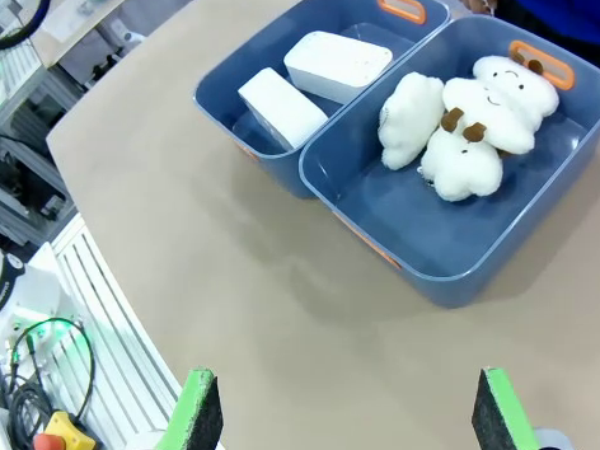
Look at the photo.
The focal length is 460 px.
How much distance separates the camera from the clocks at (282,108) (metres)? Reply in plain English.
From where the picture was taken, the clocks at (282,108) is about 0.481 metres away.
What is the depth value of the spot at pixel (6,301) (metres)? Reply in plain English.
From where the picture was taken, the spot at pixel (6,301) is about 0.697 metres away.
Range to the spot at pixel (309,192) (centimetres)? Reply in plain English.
The range from the camera to the spot at pixel (309,192) is 50.3 centimetres.
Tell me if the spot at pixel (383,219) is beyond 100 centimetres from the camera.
no
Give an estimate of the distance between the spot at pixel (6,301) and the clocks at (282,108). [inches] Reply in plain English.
The clocks at (282,108) lies at a distance from the spot at pixel (6,301) of about 23.7 inches.
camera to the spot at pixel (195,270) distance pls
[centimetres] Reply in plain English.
In camera coordinates, the spot at pixel (195,270) has a depth of 53.0 centimetres.
